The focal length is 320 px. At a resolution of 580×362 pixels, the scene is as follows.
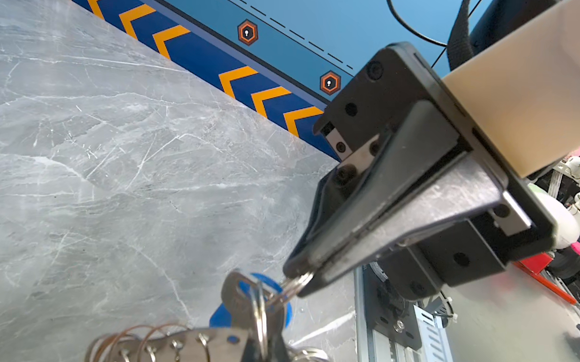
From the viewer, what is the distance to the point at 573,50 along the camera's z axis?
10.1 cm

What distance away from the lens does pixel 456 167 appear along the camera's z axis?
4.82 inches

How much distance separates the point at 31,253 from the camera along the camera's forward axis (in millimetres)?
240

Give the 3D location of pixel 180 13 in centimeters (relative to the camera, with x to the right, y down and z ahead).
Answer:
(-23.2, -33.0, 64.3)

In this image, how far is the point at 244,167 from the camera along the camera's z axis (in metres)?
0.477

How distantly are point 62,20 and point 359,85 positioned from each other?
60.2cm

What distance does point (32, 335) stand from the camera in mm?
206

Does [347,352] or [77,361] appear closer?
[77,361]

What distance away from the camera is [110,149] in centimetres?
36.2

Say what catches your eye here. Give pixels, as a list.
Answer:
- flat grey metal oval keyring (201, 352)
- blue plastic tag (222, 317)

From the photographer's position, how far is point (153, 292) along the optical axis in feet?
0.889

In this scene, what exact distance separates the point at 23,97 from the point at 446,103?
1.425ft

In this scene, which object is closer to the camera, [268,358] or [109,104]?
[268,358]

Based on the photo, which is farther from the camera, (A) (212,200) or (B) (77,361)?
(A) (212,200)

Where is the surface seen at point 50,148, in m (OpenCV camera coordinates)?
(-0.254, -0.033, 0.318)

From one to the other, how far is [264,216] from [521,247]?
308mm

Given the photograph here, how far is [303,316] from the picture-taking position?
1.108 ft

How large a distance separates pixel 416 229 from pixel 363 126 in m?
0.066
